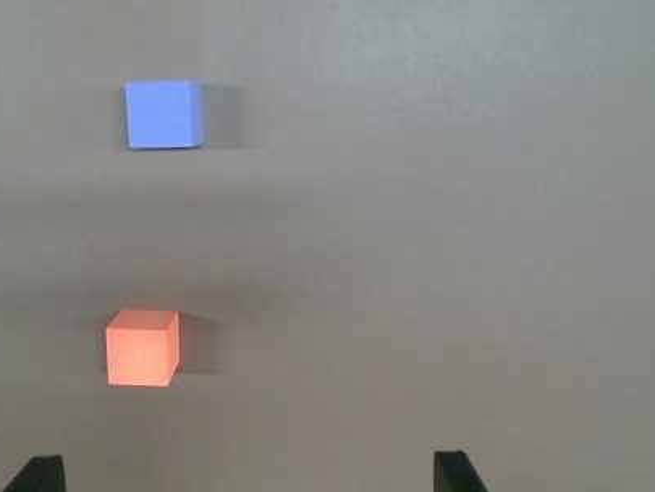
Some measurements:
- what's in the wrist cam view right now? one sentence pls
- A blue block and an orange block sit on a plain grey surface, with two dark gripper fingertips at the bottom edge.
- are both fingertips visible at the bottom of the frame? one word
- Yes
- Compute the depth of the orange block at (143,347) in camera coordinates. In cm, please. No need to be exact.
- 62 centimetres
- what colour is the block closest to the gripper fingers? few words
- Orange, slightly reddish
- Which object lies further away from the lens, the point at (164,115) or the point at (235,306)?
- the point at (235,306)
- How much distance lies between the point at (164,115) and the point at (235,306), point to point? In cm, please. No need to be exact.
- 22 centimetres
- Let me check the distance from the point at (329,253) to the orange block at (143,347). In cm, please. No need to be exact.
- 21 centimetres
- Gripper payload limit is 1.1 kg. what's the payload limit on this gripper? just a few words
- 1.1 kg
